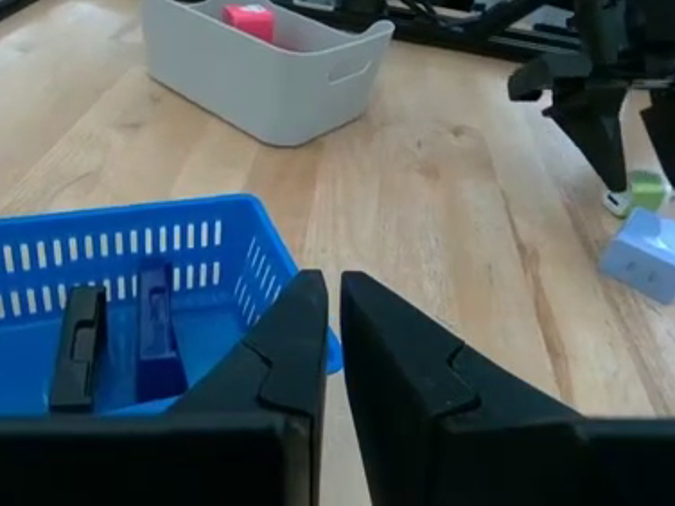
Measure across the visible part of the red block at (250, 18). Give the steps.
Actual size ≈ 4.8 cm
Opposite edges: (224, 7), (274, 28)
Size in pixels = √((274 - 224)² + (28 - 7)²) = 54 px
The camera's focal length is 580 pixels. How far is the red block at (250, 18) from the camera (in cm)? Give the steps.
Distance = focal length × actual size / size in pixels = 580 × 4.8 / 54 = 51.6 cm
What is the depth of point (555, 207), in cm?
43.9
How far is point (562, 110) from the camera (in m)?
0.427
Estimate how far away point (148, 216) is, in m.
0.280
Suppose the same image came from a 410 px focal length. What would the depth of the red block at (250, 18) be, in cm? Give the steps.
Distance = focal length × actual size / size in pixels = 410 × 4.8 / 54 = 36.4 cm
